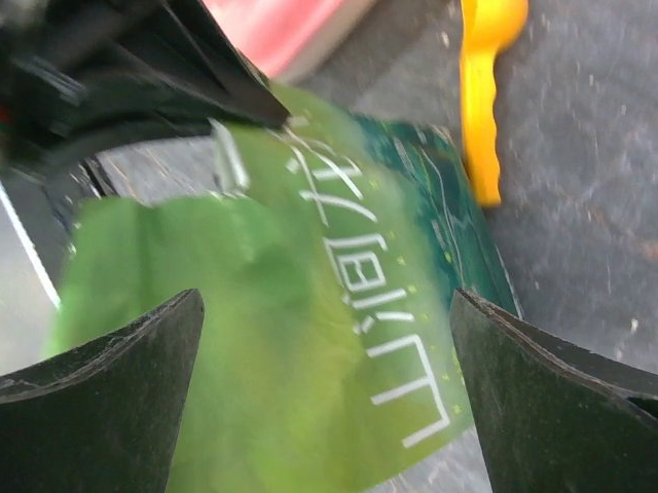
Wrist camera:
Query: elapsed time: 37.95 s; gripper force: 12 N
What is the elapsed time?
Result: 37.95 s
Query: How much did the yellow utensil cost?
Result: I can't tell its price from the photo.
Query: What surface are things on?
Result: A grey marbled surface
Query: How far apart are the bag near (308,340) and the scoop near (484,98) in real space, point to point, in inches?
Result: 9.7 in
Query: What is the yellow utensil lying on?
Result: The grey marbled surface
